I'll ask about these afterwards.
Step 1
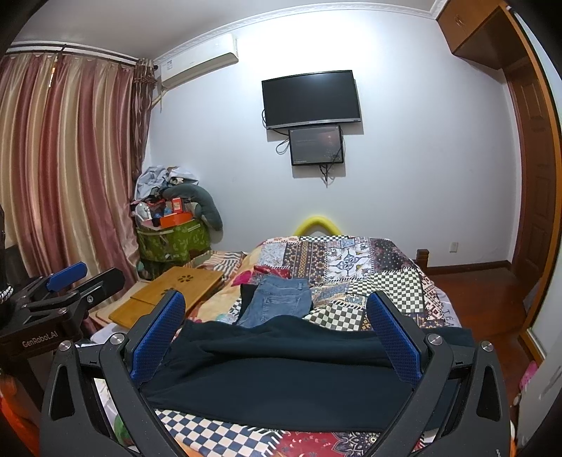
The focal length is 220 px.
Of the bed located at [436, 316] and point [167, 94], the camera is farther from point [167, 94].
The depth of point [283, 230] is 182 centimeters.
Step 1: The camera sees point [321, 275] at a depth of 85 centimeters.
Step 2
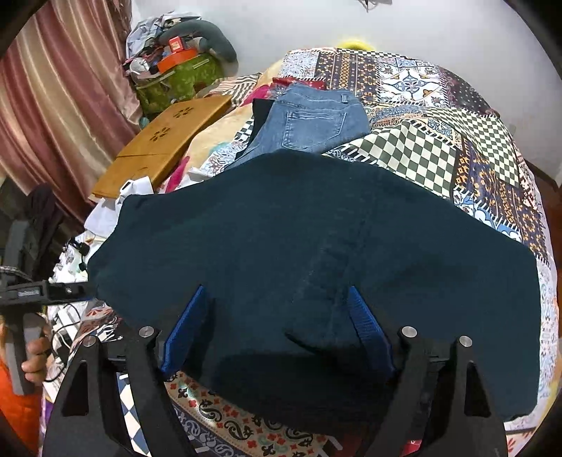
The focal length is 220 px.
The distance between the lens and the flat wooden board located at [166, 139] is 55 centimeters.
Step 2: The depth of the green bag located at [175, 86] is 109 centimeters.
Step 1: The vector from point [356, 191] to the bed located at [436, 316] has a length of 123 centimeters.
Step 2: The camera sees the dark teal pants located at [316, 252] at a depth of 14 centimeters.
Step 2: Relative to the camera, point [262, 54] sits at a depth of 115 centimeters.
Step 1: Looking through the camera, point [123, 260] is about 149 centimeters away.
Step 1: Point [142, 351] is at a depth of 6 centimeters.
